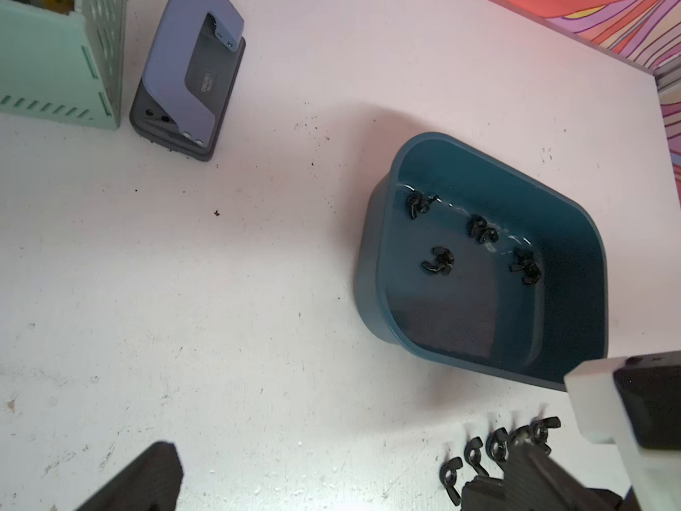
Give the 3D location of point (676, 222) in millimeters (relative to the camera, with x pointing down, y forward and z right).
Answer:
(-47, 541, 526)

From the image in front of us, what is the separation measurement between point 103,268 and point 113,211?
0.04 meters

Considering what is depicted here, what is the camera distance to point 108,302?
220 millimetres

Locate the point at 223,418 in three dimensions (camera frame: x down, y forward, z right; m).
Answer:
(0.106, 0.234, -0.080)

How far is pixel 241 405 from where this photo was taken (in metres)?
0.24

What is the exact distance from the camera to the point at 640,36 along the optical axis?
22.05 inches

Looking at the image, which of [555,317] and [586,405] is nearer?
[586,405]

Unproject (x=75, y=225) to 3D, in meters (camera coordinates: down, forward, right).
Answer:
(-0.017, 0.221, -0.170)

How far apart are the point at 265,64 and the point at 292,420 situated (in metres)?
0.27

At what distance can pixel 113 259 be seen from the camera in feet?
0.74

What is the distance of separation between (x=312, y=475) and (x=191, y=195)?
0.21 metres

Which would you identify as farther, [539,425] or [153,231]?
[539,425]

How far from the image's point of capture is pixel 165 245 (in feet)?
0.79

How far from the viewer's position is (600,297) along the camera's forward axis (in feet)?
1.08

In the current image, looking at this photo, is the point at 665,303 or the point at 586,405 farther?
the point at 665,303

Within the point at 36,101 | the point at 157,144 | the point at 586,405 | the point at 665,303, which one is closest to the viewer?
the point at 586,405

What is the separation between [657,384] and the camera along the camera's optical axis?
142 mm

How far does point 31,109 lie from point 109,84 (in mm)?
49

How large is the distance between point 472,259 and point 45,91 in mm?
351

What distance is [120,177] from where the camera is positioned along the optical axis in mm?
237

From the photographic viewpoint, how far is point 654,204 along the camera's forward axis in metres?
0.52

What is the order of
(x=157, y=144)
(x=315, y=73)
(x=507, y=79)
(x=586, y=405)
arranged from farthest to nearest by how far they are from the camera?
(x=507, y=79), (x=315, y=73), (x=157, y=144), (x=586, y=405)

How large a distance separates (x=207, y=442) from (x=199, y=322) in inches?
2.95
